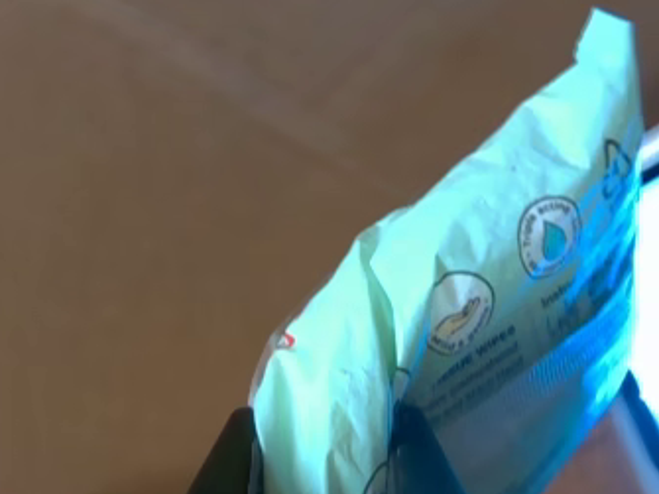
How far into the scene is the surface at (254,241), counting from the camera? 31.0 cm
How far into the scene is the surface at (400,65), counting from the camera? 23.6 cm
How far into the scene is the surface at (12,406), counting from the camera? 44.5 cm
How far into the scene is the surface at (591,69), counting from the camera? 10.5 cm
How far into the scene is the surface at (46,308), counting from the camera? 35.2 cm
